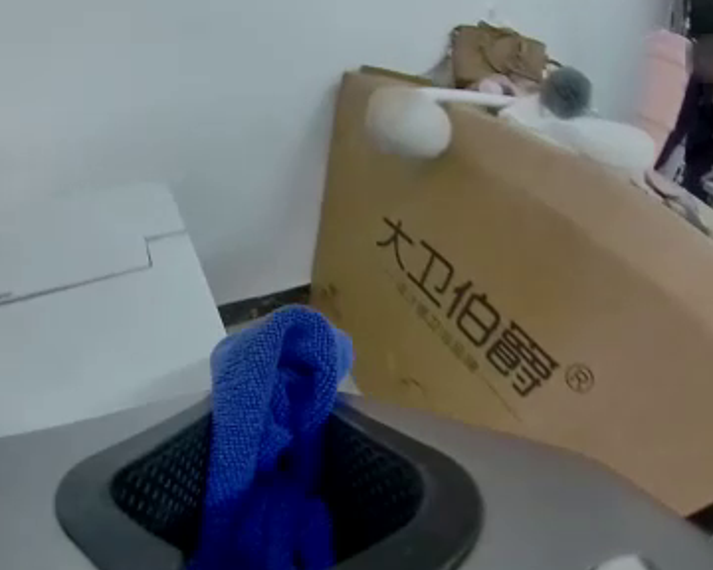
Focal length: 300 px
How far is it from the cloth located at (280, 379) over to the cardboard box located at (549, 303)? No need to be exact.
Somewhere around 36 cm.
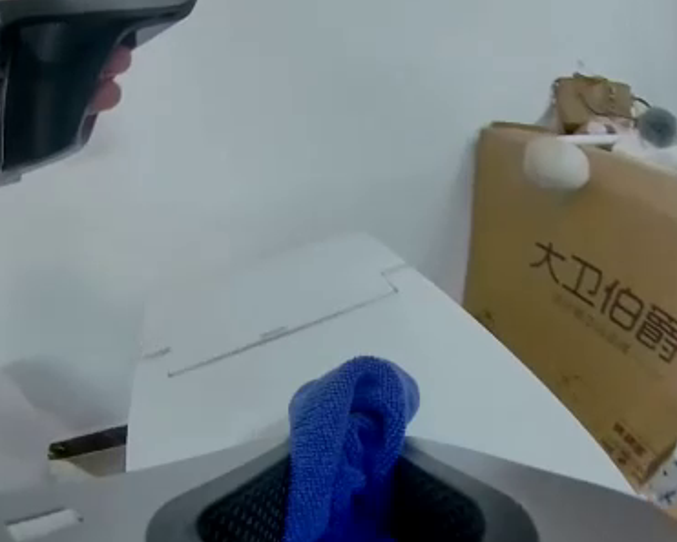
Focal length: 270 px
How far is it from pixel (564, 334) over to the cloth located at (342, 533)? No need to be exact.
Somewhere around 65 cm.
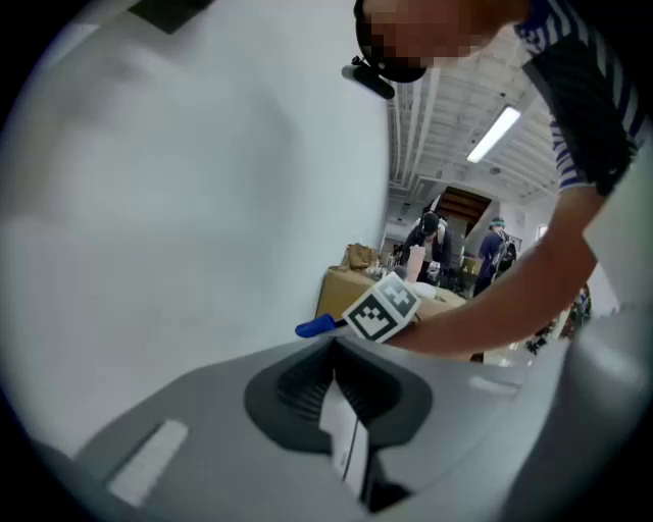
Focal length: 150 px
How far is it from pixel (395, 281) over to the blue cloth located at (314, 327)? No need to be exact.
Somewhere around 21 cm.
